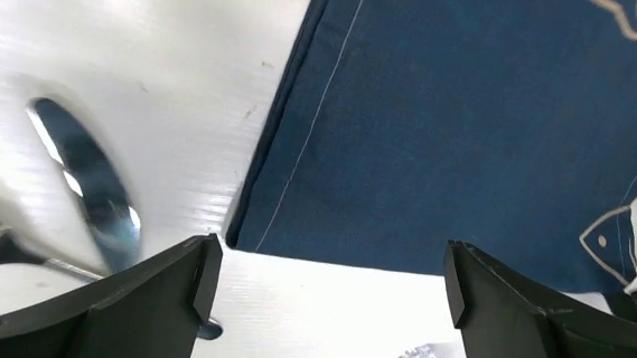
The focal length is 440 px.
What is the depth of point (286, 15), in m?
0.213
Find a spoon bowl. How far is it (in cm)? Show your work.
Location: (90, 185)
Edges: (72, 188), (113, 167)
Apparent size = sqrt((113 - 72)^2 + (188 - 167)^2) = 46 px
Physical size ≈ 2.0 cm
Depth = focal length * physical size / apparent size = 440 * 2.0 / 46 = 19.1 cm
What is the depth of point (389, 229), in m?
0.316
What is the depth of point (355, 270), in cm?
32.1
